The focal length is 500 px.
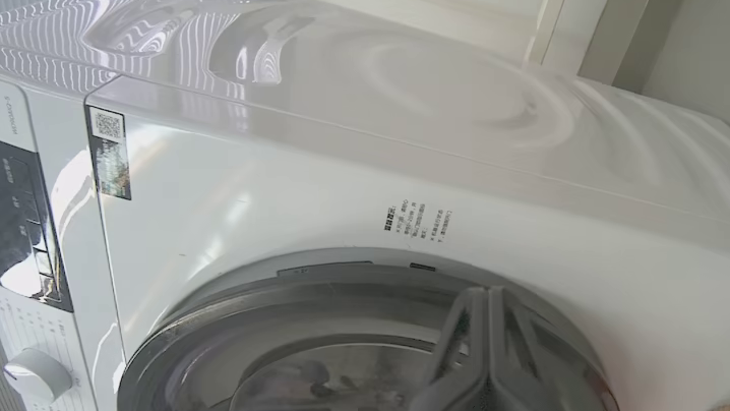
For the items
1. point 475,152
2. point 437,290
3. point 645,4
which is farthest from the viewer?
point 645,4

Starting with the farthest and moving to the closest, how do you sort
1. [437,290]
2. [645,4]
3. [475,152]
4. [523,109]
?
[645,4] → [523,109] → [475,152] → [437,290]

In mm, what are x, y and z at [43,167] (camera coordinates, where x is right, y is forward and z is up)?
(-237, 432, 26)

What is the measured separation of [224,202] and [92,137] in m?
0.099

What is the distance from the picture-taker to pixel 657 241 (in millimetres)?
361

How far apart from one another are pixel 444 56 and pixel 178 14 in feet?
0.988

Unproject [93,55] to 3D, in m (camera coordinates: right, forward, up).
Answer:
(-0.215, 0.467, 0.119)

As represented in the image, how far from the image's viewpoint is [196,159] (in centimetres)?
40.8

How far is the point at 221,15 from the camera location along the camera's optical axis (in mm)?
619

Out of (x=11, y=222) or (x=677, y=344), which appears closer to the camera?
(x=677, y=344)

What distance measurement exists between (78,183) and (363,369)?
273 millimetres

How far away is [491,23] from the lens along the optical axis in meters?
1.254

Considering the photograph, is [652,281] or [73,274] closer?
[652,281]

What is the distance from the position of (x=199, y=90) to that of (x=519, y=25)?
1.011 metres

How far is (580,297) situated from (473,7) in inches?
40.06

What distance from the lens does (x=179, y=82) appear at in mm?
451

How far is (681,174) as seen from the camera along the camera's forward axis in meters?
0.480

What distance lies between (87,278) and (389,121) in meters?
0.290

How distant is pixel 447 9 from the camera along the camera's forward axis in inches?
49.42

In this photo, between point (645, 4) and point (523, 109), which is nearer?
point (523, 109)

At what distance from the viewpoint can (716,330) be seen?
384 mm

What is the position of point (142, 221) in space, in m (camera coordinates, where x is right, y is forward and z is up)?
(-0.172, 0.438, -0.015)

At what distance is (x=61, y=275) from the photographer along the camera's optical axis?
48.0 cm
